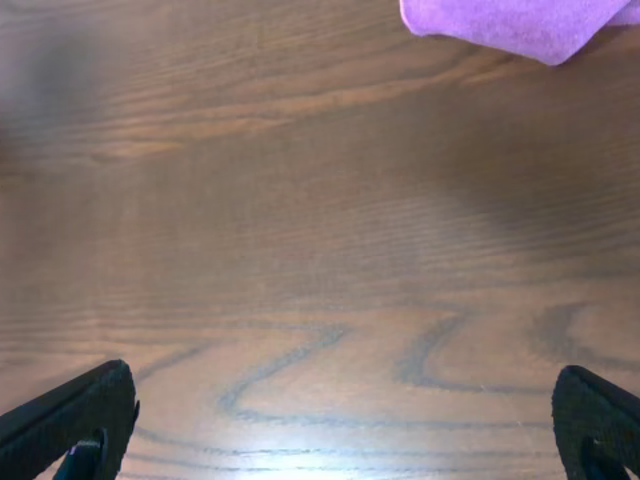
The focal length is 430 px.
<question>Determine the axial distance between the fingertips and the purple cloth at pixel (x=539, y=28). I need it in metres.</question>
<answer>0.251 m</answer>
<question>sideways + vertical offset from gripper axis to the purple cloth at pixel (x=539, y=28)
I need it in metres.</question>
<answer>0.134 m right, 0.080 m up</answer>
